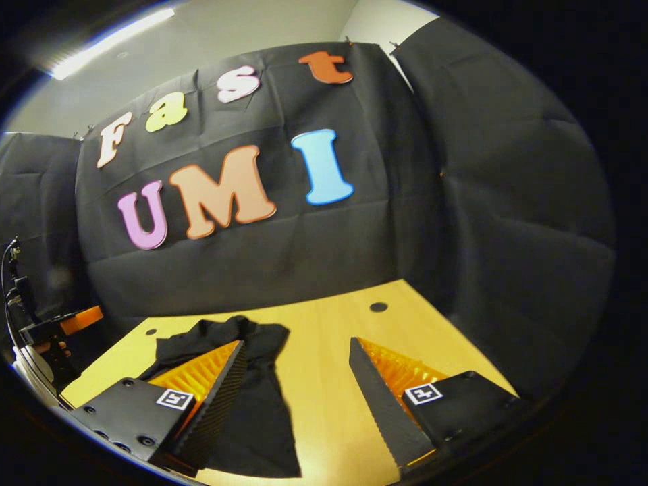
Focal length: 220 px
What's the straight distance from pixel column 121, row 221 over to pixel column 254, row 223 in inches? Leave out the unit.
26.0
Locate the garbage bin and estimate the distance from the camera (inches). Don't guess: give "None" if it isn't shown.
None
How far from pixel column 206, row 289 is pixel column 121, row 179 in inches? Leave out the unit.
28.6
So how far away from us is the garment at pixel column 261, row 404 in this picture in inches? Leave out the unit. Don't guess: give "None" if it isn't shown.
11.0
